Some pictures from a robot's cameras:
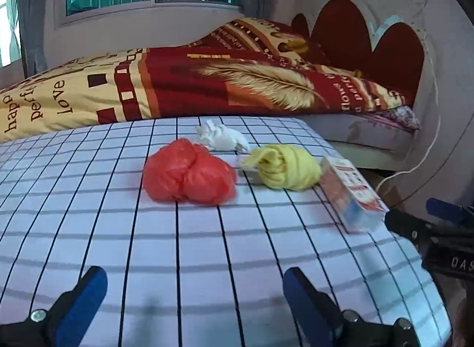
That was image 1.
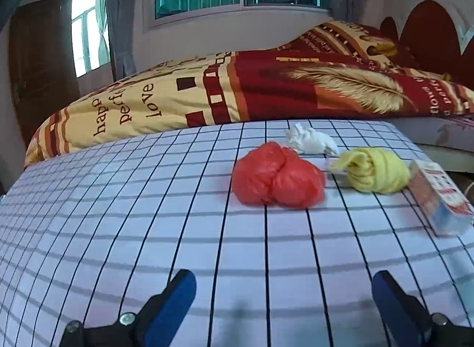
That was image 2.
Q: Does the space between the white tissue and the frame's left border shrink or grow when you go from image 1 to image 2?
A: grow
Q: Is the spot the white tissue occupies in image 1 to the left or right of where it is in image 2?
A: left
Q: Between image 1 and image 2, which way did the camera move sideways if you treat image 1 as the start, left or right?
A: left
